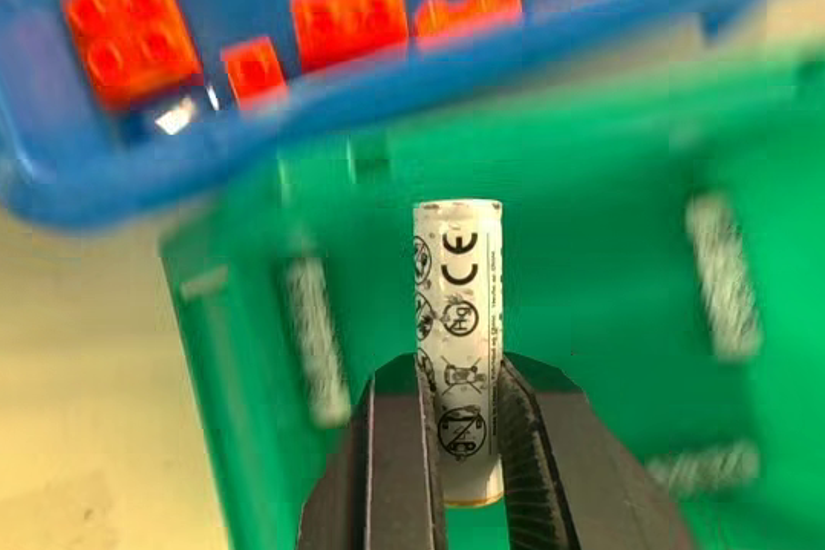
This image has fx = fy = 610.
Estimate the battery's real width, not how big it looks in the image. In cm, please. about 1.3 centimetres
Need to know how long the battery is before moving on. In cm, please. about 4.8 centimetres
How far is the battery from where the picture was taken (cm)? about 9.3 centimetres
